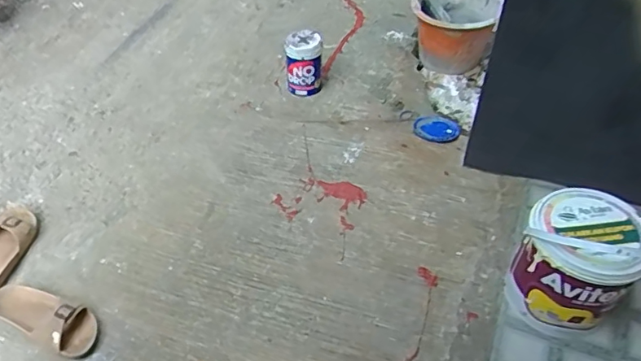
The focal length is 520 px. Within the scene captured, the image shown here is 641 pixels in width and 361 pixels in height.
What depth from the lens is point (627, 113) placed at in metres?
1.07

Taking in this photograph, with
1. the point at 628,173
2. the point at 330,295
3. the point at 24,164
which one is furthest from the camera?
the point at 24,164

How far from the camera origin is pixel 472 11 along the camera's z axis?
1.76 meters

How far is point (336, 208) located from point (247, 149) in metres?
0.32

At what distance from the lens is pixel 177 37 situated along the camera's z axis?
182.5 centimetres

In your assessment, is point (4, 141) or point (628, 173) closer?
point (628, 173)

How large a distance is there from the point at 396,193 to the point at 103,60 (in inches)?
42.18

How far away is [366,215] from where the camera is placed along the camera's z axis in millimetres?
1177

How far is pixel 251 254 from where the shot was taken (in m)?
1.10

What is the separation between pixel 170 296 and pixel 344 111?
2.355 ft

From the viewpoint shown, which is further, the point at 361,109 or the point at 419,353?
the point at 361,109

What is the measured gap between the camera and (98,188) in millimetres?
1252

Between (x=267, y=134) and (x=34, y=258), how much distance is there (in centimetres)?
63.5

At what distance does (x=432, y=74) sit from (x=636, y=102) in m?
0.76

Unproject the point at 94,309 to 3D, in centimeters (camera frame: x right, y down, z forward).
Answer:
(-44.3, 25.3, 99.1)

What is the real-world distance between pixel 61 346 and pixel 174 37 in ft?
4.01

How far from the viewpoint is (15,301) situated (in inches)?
39.03

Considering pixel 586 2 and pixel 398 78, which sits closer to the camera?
pixel 586 2

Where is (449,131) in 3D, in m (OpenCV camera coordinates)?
(0.350, -0.134, 1.441)

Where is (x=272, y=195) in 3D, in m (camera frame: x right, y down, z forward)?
(-0.114, 0.036, 1.216)

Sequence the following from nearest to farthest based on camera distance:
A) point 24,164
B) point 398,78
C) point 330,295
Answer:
1. point 330,295
2. point 24,164
3. point 398,78

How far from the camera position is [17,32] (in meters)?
1.79

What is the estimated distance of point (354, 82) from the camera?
1.61m
